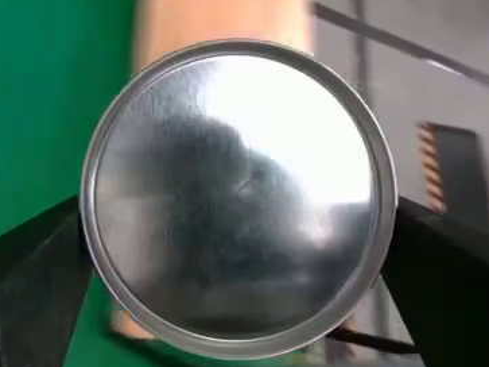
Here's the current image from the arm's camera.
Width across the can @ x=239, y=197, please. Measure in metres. roughly 0.066m
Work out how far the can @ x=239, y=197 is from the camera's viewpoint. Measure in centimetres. roughly 9.4cm
